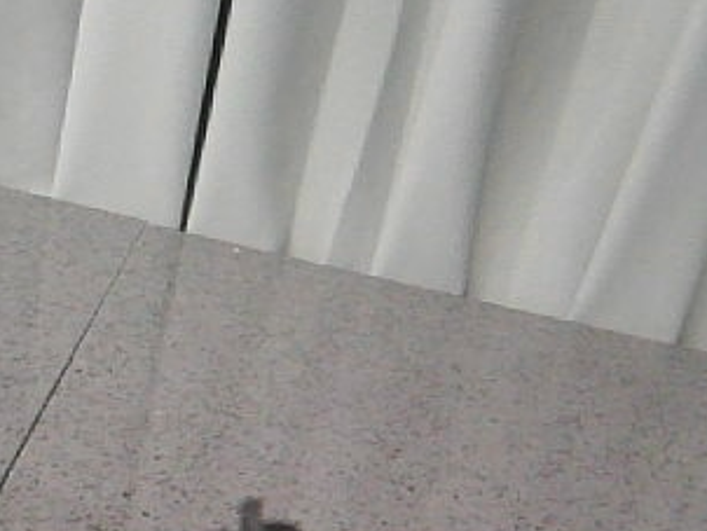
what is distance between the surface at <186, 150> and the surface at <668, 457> Approximately 33.7 centimetres.
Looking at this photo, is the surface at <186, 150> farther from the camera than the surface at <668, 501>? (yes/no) Yes.
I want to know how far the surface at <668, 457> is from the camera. Estimated at 62.8 centimetres.
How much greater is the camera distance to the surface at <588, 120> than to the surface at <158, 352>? Approximately 14.3 centimetres.
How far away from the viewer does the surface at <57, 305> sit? Somewhere near 61.1 centimetres.
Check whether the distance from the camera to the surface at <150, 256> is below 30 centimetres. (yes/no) No.
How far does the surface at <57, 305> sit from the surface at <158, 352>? ~6.7 centimetres
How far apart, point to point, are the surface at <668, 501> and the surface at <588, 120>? Roughly 25.2 centimetres in a straight line.
